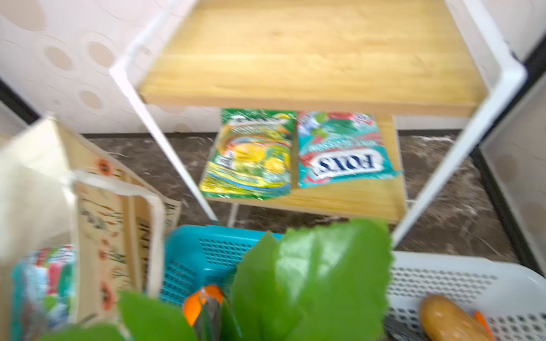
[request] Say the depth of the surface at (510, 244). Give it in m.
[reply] 0.462m
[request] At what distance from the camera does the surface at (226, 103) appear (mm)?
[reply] 210mm
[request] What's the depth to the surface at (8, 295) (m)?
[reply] 0.317m
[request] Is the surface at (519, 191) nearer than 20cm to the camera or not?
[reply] no
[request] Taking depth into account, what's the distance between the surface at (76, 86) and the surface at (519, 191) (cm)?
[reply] 105.0cm
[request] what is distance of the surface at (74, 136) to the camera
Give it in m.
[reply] 0.295m
